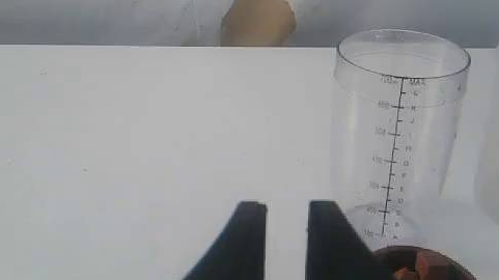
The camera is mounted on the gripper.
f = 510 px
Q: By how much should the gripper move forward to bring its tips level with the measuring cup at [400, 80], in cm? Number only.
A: 17.9
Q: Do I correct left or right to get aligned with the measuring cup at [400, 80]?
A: right
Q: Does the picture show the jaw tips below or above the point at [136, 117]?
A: below
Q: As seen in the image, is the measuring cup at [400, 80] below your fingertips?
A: no
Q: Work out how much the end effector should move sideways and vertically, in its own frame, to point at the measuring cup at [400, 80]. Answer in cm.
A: 6.9 right / 2.5 down
